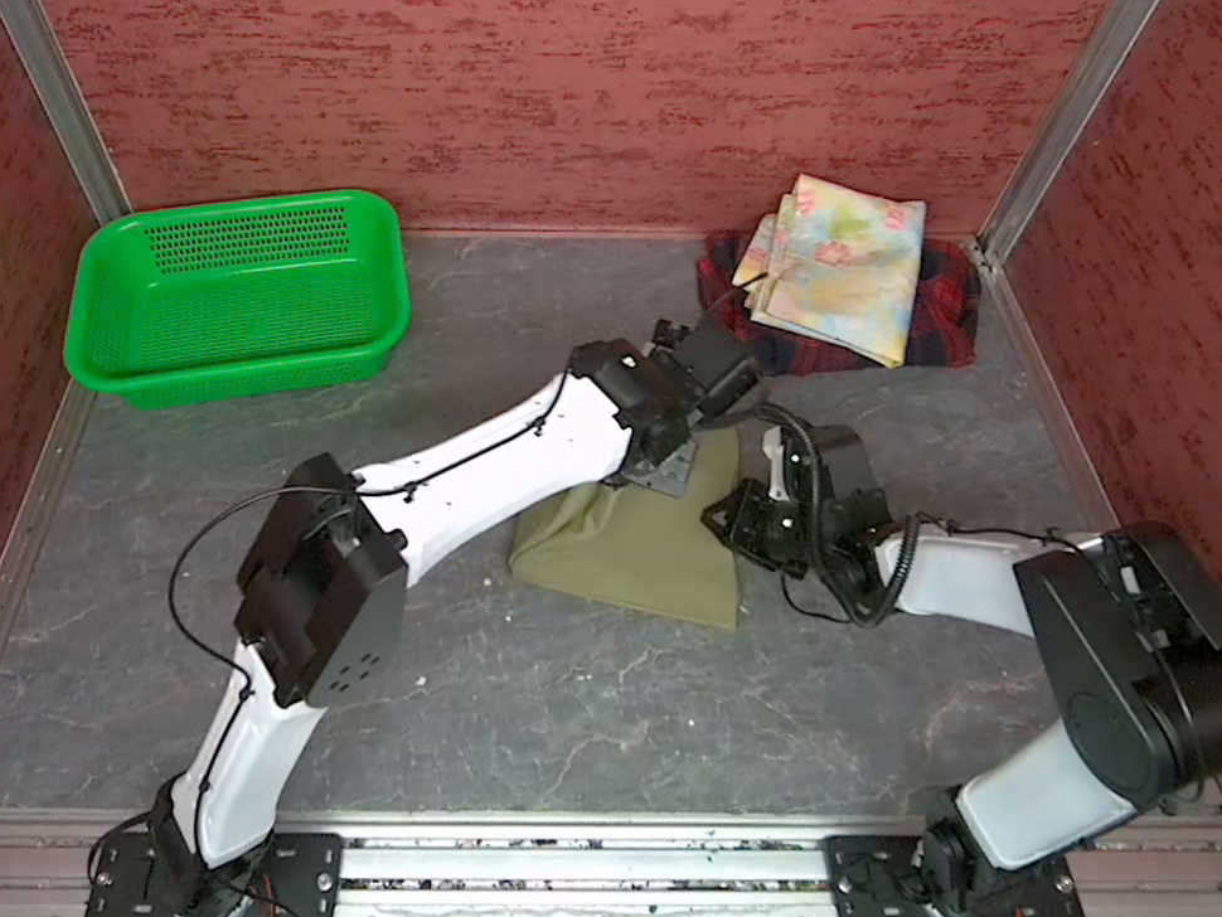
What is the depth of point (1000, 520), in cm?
98.1
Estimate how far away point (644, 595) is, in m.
0.898
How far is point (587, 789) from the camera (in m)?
0.803
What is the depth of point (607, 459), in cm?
60.4
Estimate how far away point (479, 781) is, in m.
0.807
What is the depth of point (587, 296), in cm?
117.8
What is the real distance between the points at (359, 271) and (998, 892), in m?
0.903
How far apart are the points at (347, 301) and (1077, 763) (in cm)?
88.8
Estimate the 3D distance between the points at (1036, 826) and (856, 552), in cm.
20.6
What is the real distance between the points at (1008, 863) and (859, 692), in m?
0.239
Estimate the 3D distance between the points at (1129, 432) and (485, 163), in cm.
81.3
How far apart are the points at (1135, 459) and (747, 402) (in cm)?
42.0
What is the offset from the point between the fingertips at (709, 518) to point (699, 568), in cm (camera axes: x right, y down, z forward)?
-2.4, 3.5, -6.9
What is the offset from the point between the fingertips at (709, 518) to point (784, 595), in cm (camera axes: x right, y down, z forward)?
4.3, 4.4, -12.5
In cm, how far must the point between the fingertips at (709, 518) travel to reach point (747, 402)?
17.3
